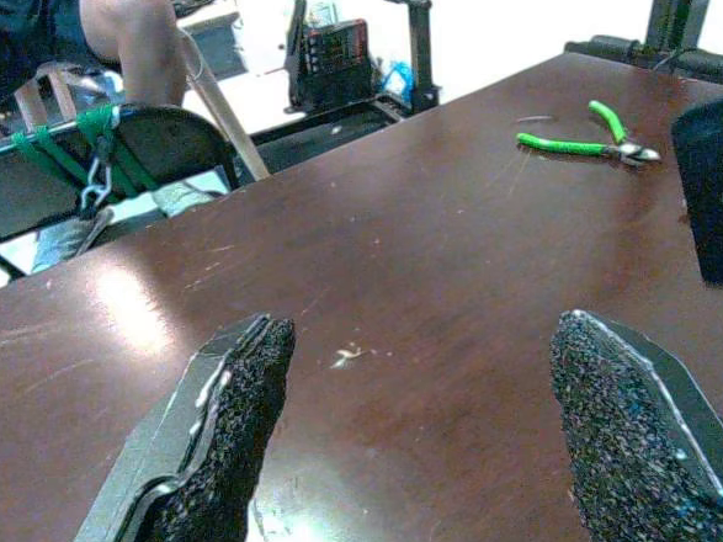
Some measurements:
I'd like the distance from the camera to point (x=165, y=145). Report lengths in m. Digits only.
0.746
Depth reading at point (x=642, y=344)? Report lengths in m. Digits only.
0.085
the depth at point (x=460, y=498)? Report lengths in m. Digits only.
0.238
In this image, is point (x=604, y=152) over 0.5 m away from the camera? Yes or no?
No
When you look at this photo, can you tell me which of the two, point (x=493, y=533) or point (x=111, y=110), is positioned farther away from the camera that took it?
point (x=111, y=110)
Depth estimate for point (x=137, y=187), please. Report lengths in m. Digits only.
0.774
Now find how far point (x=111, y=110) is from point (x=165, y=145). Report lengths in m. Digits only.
0.091
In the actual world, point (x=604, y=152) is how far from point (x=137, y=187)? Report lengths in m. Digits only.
0.653
